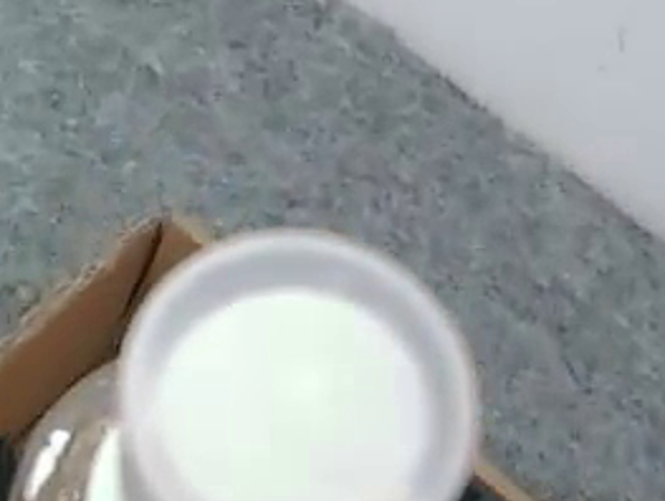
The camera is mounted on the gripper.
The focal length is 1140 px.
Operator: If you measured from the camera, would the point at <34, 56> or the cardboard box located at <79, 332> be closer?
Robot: The cardboard box located at <79, 332>
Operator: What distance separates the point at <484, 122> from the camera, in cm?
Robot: 34.7cm
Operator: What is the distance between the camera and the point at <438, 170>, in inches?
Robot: 13.0in
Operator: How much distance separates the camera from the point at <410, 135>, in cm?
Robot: 33.3cm
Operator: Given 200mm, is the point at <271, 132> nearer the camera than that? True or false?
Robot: False
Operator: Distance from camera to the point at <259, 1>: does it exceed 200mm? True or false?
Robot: True
